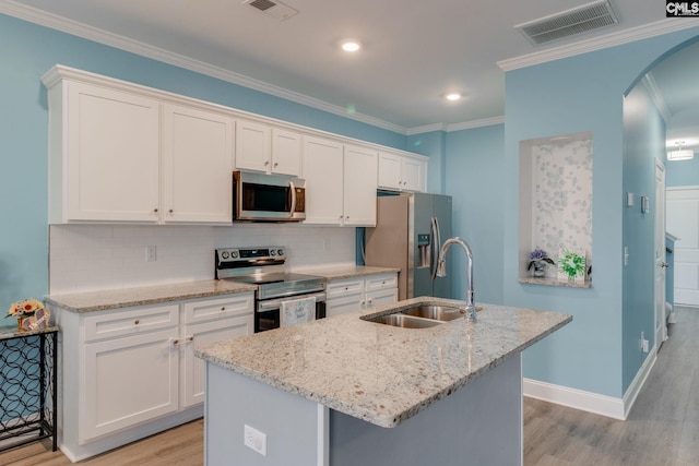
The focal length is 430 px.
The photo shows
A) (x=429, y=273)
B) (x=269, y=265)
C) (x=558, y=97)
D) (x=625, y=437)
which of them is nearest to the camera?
(x=625, y=437)

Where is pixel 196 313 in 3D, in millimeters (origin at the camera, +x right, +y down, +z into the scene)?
(-1051, 554, 2961)

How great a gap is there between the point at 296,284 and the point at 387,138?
279 centimetres

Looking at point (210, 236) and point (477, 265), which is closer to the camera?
point (210, 236)

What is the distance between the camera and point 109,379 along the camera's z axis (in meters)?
2.58

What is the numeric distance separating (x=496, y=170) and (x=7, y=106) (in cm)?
471

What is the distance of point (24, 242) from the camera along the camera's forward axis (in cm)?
275

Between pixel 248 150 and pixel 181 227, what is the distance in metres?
0.83

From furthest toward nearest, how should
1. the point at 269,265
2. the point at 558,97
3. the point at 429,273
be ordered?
the point at 429,273, the point at 269,265, the point at 558,97

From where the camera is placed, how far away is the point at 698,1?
273 cm

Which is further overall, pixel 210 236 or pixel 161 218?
pixel 210 236

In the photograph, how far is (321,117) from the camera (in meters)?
4.73

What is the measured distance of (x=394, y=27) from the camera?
2.99m

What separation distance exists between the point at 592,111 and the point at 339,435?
3.06 m

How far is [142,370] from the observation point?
2.71 meters

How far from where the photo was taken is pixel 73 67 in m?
2.96

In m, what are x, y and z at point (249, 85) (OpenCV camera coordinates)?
(-0.92, -1.36, 4.00)

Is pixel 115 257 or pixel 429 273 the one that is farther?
pixel 429 273

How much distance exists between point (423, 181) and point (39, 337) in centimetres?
433

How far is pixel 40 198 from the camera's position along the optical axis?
282cm

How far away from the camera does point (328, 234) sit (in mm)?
4797

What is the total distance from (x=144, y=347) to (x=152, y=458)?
648mm

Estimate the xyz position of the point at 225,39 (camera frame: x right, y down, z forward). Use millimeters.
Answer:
(-910, -1419, 3172)
